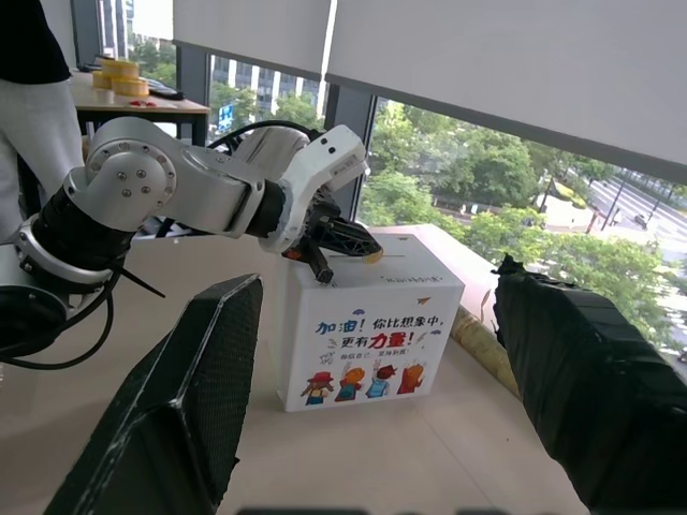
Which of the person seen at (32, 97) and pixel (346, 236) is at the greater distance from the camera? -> person seen at (32, 97)
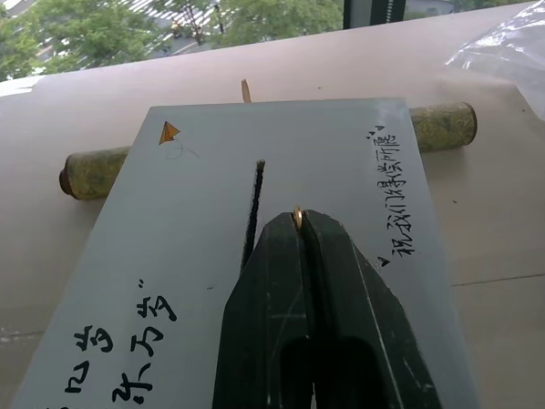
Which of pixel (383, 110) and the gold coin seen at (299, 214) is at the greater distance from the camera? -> pixel (383, 110)
